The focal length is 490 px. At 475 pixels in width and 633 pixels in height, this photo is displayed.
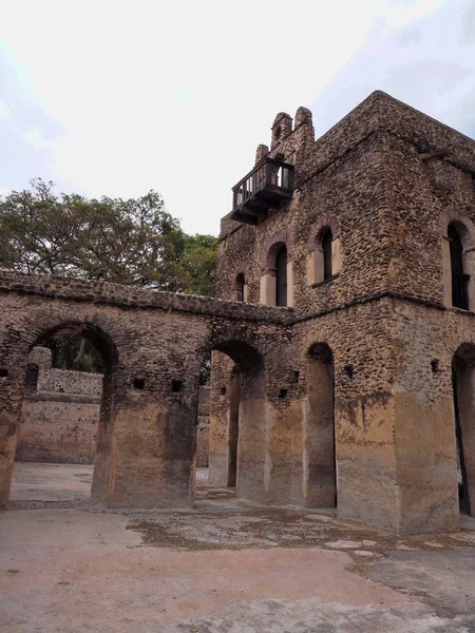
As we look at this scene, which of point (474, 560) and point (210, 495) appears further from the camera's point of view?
point (210, 495)

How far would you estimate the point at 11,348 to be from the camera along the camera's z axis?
10523mm

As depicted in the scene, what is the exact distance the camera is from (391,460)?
967 centimetres

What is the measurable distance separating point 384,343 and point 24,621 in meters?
8.05

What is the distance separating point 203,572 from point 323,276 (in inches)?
341

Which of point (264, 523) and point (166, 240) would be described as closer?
point (264, 523)

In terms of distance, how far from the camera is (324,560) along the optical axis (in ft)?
23.3

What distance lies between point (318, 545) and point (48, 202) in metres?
22.2

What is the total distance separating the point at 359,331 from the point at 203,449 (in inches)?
583

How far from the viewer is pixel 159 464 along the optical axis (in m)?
11.1

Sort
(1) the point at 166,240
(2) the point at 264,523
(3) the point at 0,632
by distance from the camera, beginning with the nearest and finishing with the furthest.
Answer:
(3) the point at 0,632, (2) the point at 264,523, (1) the point at 166,240

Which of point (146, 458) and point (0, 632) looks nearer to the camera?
point (0, 632)

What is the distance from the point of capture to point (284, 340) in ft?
43.8

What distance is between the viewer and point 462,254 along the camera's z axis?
1269cm

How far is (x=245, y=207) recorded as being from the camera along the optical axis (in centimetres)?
1548

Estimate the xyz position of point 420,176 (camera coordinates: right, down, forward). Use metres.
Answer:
(4.44, -3.39, 11.80)

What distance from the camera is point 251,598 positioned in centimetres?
532

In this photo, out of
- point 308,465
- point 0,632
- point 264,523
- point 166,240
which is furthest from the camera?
point 166,240

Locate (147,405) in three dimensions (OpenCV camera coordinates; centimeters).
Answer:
(-209, 207, 1130)

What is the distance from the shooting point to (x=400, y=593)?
571 cm

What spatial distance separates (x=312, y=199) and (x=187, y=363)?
227 inches

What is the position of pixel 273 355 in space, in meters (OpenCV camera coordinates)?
(0.98, 1.04, 13.15)

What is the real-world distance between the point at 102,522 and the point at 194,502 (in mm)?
3203
